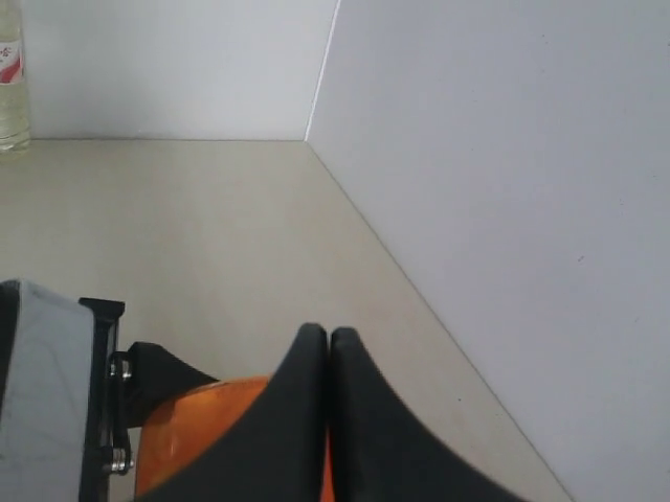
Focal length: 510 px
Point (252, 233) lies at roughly 59.9 cm from the camera.
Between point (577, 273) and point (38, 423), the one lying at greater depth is point (577, 273).
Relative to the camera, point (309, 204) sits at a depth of 67.4 cm.
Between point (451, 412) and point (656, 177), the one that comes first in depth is point (656, 177).
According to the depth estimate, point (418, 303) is 57.1 cm from the camera.
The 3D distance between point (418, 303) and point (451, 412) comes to 13.4 cm.
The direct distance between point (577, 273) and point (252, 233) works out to 34.1 cm.
